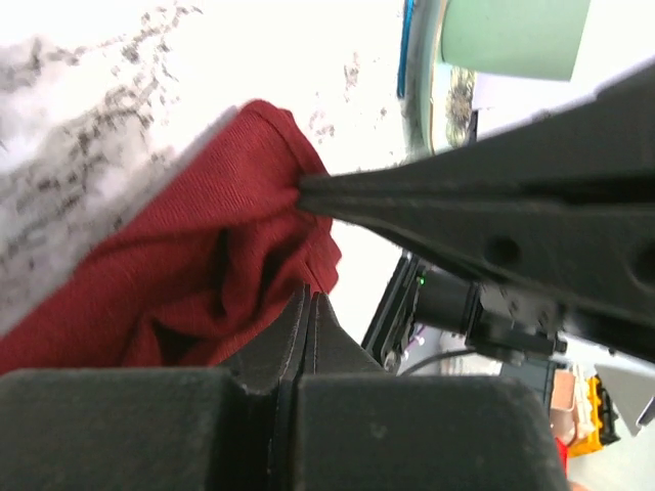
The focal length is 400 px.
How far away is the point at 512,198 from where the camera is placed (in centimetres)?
10.2

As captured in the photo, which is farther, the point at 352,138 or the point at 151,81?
the point at 352,138

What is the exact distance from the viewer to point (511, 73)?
32.9cm

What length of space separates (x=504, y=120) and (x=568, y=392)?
2198 millimetres

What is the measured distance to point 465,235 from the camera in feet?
0.352

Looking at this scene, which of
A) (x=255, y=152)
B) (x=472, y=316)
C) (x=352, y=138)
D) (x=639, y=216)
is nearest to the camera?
(x=639, y=216)

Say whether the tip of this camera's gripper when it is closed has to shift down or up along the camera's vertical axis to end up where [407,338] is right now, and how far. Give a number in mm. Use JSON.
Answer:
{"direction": "down", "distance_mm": 84}

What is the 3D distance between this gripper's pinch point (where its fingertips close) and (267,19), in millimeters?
108

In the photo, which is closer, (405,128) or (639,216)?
(639,216)

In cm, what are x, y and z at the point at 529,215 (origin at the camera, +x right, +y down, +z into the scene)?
(4.8, -0.8, 9.5)

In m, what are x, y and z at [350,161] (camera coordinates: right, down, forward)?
(0.012, -0.054, 0.245)

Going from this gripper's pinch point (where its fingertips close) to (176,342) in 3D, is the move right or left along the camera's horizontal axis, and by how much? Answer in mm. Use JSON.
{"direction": "left", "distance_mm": 42}

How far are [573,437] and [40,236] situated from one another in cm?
264.9

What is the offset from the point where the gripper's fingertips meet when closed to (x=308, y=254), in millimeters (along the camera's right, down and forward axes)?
(-2, -17, 6)

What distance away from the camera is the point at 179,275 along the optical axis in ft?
0.392

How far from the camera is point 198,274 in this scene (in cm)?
12.6

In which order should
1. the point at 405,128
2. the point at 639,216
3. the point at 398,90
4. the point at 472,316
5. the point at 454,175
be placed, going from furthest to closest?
the point at 472,316, the point at 405,128, the point at 398,90, the point at 454,175, the point at 639,216

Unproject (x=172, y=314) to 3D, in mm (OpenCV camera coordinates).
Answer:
(-47, 19, 119)

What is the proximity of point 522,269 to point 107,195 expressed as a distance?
0.357ft

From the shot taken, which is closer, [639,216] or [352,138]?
[639,216]

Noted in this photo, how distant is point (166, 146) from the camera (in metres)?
0.121

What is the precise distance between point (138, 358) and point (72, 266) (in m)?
0.030

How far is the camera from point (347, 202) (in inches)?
5.27

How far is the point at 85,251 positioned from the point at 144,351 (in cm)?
3.2

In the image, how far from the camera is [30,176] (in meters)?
0.090

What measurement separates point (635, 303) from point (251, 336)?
0.342 feet

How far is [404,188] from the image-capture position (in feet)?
0.399
